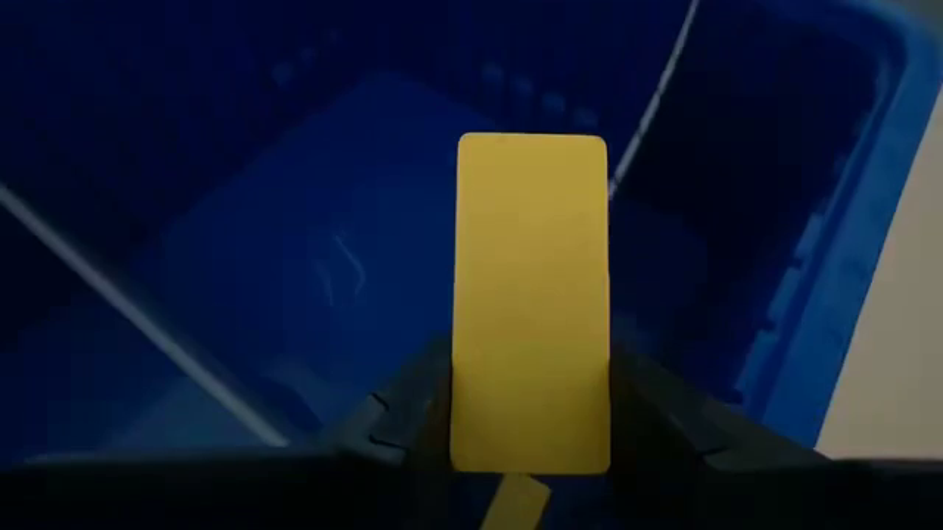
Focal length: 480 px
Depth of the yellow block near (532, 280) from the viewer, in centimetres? 9 centimetres
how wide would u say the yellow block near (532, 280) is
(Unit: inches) 1 inch
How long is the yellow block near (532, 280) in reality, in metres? 0.06 metres
